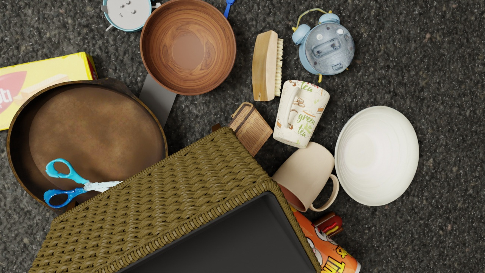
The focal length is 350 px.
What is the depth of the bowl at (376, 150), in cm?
63.2
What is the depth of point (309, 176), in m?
0.57
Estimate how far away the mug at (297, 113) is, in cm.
57.4
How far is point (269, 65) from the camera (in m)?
0.58
